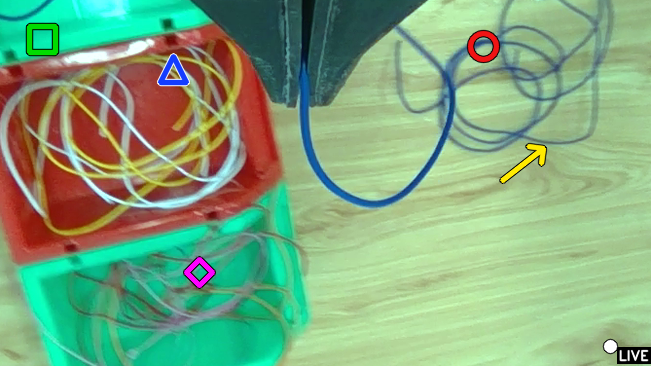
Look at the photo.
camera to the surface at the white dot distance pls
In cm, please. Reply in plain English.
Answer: Looks like 62.3 cm.
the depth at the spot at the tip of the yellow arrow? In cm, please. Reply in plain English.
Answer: 53.3 cm from the camera.
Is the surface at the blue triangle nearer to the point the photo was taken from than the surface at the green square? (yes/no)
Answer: No
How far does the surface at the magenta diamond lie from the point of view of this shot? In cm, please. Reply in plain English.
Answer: Depth: 45.8 cm.
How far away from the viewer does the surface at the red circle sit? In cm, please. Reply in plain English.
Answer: It's about 49.0 cm away.
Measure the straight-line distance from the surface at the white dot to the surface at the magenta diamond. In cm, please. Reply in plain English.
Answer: Roughly 41.5 cm.
